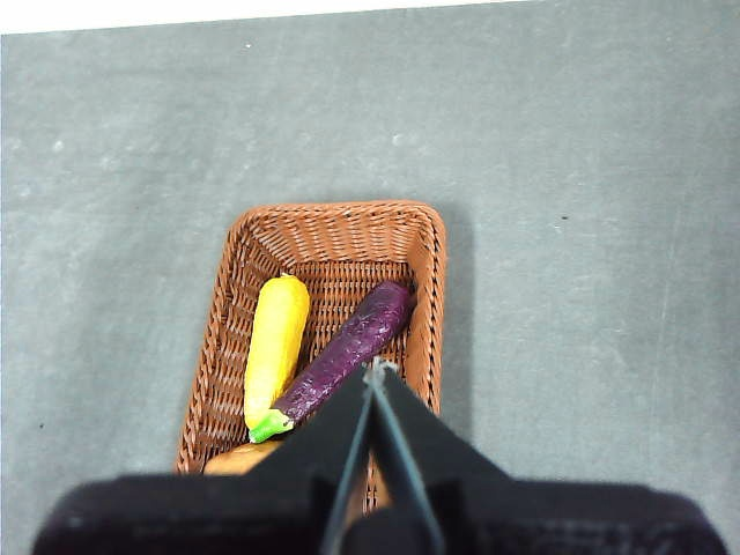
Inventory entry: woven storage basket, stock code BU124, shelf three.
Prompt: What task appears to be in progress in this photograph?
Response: Picking or placing vegetables with a gripper.

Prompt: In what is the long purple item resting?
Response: In a brown woven basket.

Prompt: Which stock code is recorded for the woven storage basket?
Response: The recorded stock code is BU124.

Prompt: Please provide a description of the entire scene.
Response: A brown woven basket rests on a grey surface and holds a yellow oblong item, a purple eggplant with a green end, and a partly hidden tan object. The dark jaws of a gripper extend over the basket from the bottom of the view.

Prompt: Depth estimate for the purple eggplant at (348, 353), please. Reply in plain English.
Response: Roughly 412mm from the viewpoint.

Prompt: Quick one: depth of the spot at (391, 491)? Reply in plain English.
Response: Roughly 101mm.

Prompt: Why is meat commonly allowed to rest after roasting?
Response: Resting allows the meat to retain more of its juices when it is carved.

